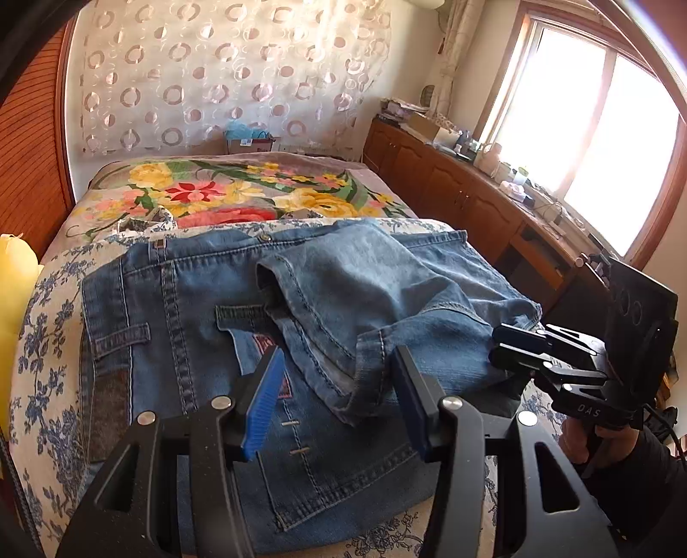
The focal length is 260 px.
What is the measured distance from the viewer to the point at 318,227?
25.7 centimetres

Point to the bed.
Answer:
[47, 301]

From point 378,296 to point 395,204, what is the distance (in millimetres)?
1047

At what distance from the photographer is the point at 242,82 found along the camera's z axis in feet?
4.191

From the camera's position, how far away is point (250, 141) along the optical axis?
57.07 inches

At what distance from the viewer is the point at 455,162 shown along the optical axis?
4.412ft

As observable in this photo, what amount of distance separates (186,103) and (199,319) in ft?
5.989

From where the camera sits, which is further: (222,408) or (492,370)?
(492,370)

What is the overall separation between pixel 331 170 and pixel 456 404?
51.82 inches

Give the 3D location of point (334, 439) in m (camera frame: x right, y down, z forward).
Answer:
(-0.002, 0.091, 0.142)

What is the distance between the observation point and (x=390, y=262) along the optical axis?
23.2 cm

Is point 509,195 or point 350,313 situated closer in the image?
point 350,313

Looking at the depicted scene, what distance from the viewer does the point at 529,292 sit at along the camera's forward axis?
125.4 centimetres

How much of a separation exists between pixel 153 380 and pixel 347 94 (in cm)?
209.6

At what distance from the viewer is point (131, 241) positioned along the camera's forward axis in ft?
0.766

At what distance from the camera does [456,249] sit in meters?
0.390

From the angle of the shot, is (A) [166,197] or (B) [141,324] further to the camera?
(A) [166,197]

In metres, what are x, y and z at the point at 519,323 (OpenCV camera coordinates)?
(0.230, 0.044, 0.276)
